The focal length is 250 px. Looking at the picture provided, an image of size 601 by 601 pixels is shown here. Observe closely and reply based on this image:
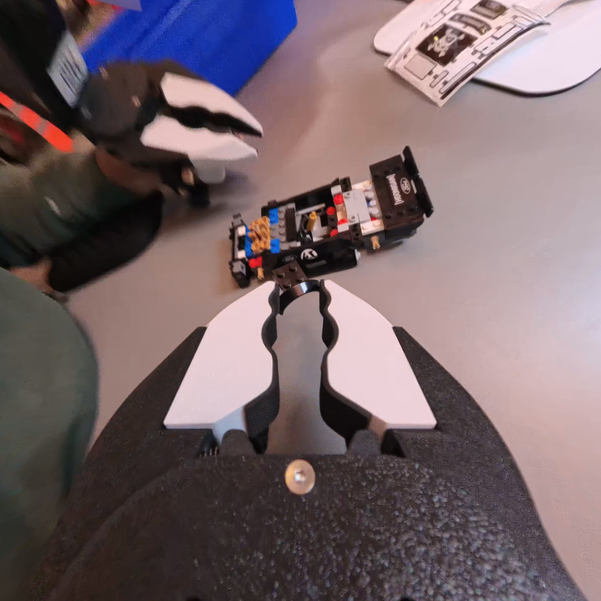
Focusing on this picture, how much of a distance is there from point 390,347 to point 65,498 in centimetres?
29.0

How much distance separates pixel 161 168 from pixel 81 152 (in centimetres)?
13.1

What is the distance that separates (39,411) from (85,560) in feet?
0.844

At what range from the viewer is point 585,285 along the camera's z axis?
0.144 meters

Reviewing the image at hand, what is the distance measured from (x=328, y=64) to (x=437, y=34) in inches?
5.05

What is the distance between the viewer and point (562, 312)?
0.142m

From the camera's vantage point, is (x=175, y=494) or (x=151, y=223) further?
(x=151, y=223)

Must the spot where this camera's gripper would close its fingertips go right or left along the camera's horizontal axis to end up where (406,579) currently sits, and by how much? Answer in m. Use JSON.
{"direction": "right", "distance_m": 0.016}

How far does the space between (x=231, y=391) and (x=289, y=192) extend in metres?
0.231

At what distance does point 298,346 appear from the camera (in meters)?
0.190

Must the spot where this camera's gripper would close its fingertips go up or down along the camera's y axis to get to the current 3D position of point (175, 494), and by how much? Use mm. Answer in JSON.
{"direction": "down", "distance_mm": 45}

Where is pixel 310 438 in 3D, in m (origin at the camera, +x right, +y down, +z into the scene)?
(0.007, 0.090, 0.164)

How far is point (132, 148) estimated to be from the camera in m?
0.208

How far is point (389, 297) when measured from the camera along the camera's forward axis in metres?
0.181

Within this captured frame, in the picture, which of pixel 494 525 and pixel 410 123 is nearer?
pixel 494 525

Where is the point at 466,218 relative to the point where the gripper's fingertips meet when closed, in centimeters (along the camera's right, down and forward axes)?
(12.1, -5.1, 3.9)

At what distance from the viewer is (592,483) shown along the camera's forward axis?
115 mm

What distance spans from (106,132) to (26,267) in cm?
30.6

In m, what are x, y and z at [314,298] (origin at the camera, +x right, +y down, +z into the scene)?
(0.011, -0.002, 0.202)

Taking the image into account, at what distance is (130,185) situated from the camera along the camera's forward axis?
0.920 ft

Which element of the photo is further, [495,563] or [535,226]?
[535,226]

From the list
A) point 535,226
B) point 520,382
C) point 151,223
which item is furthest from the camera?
point 151,223

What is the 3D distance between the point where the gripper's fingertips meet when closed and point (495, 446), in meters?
0.106

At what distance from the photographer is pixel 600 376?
0.417 ft

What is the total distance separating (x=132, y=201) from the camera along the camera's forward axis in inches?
12.19

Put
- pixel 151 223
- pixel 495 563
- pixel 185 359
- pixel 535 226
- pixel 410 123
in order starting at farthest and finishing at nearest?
1. pixel 151 223
2. pixel 410 123
3. pixel 535 226
4. pixel 185 359
5. pixel 495 563

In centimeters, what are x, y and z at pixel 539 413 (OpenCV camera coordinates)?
(12.3, 5.8, 13.0)
